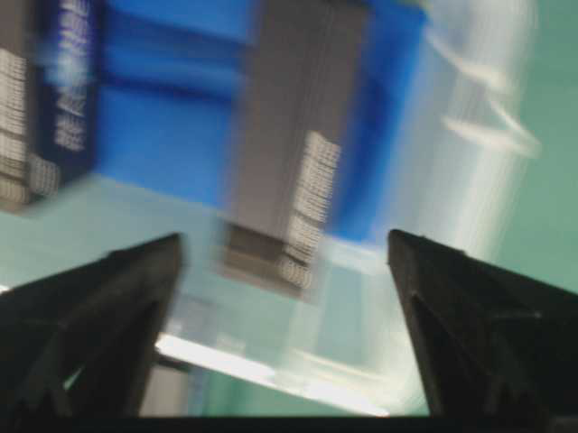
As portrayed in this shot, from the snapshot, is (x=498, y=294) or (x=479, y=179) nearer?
(x=498, y=294)

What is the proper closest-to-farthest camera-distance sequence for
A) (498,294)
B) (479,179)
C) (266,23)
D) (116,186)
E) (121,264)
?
(498,294), (121,264), (479,179), (266,23), (116,186)

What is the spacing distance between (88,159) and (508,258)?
282 mm

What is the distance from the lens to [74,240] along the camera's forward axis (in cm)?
33.5

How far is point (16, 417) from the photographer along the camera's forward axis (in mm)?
81

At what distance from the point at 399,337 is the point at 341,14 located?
5.55 inches

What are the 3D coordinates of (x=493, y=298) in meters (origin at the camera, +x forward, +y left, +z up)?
(0.101, -0.036, -0.013)

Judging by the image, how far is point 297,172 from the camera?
0.279 metres

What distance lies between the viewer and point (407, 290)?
0.142 metres

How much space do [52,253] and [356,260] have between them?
7.15 inches

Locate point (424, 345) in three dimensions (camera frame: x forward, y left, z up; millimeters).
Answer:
(131, -31, -27)

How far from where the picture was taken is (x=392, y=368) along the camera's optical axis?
0.836 feet

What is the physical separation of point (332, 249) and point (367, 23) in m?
0.161

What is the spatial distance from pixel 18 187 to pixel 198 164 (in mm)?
108

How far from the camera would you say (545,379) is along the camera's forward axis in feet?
0.260

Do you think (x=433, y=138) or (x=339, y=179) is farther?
(x=433, y=138)

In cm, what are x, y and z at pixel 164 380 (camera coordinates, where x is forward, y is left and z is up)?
(36.2, 7.5, -9.6)

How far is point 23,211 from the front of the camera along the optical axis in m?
0.307

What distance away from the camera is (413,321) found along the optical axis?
13.8cm

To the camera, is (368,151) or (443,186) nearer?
(443,186)

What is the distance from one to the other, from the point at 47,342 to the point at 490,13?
194 millimetres

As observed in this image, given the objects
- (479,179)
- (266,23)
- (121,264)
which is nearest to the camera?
(121,264)

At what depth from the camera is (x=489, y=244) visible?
39.2cm
